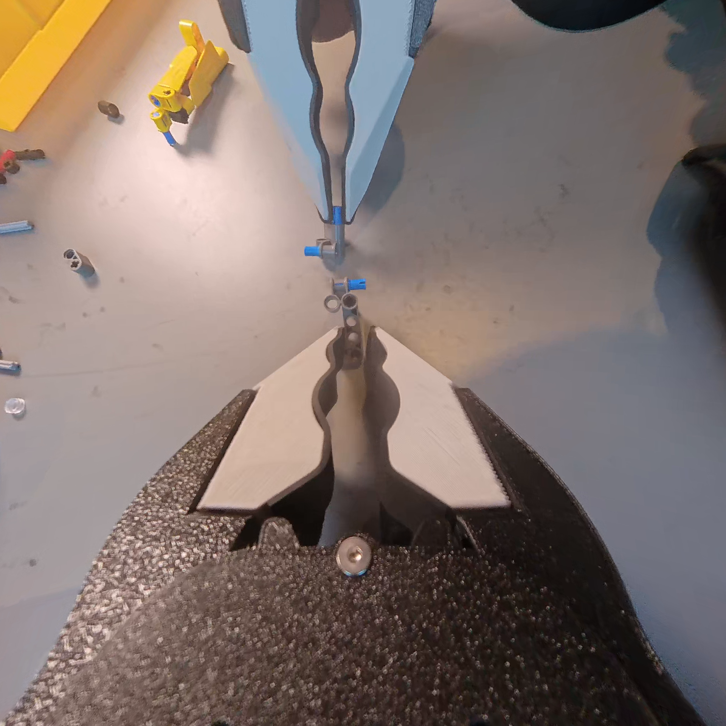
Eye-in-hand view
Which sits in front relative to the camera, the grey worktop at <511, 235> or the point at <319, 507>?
The point at <319, 507>
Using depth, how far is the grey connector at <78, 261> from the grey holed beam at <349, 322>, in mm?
158 mm
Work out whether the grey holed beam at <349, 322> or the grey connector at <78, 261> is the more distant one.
The grey connector
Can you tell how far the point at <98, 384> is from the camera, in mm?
160 mm
